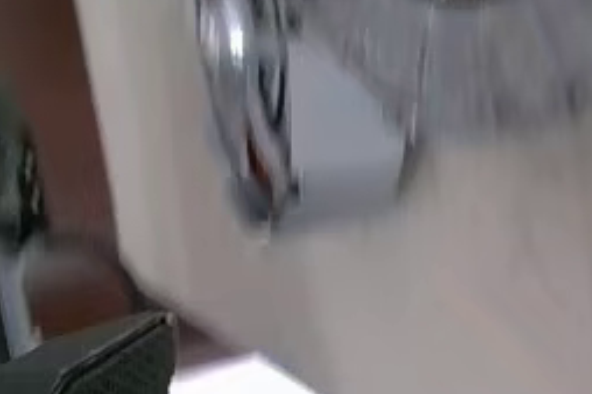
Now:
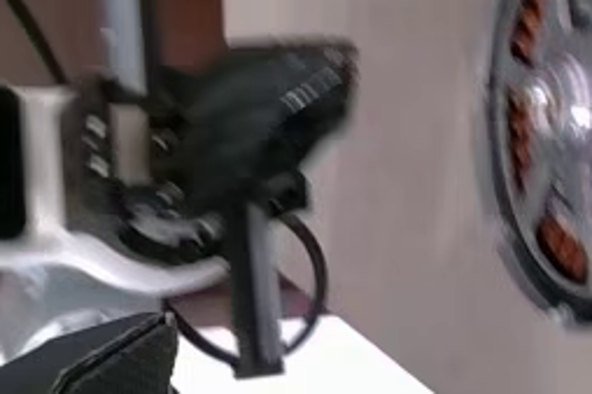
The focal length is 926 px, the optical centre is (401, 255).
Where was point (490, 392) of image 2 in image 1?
[280, 347]
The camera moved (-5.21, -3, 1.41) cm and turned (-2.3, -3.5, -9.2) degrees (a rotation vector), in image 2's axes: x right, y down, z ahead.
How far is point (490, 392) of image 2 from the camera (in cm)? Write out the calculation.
Same point in image 1: (280, 347)
Lens distortion: small
Corrected for the turn = (280, 347) rotated by (2.3, 3.5, 9.2) degrees = (327, 293)
Disparity in x = 327 - 490 = -163 px
Pixels from centre = 327 - 401 = -74 px
Depth = (focal length · move right - pixels from centre · move ahead) / disparity = (926 · (-5.21) - (-74) · 1.41) / (-163) = (-4824.46 - (-104.34)) / (-163) = -4720.12 / (-163) = 29.0 cm
